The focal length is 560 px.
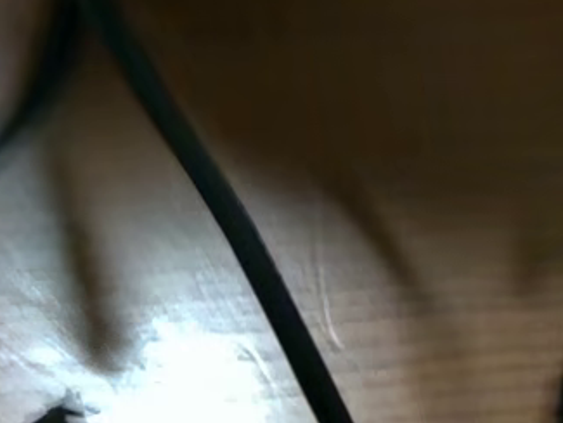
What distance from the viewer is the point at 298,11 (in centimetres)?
9.6

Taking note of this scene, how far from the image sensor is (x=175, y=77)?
9.7 cm

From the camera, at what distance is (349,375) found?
0.392ft

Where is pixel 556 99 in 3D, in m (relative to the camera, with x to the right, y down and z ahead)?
(0.052, -0.021, 0.105)

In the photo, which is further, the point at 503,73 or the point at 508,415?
the point at 508,415

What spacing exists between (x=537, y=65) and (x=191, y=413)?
9.8 cm

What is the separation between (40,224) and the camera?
0.337 ft

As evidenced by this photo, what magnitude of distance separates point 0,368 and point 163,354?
0.032m

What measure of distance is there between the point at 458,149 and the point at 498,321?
0.131ft

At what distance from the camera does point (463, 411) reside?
4.95 inches

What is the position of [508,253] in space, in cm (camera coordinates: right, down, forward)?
(4.7, 0.9, 11.4)

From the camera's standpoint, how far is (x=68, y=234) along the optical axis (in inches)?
4.09

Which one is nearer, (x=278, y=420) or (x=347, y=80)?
(x=347, y=80)

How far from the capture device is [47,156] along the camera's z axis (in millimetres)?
99

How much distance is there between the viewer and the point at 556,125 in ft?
0.351

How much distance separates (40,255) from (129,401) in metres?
0.036

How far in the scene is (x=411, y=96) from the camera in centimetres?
10.2

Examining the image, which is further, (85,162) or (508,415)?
(508,415)

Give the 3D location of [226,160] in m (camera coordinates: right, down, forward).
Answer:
(-0.010, -0.009, 0.103)

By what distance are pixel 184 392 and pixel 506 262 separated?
7.3 cm
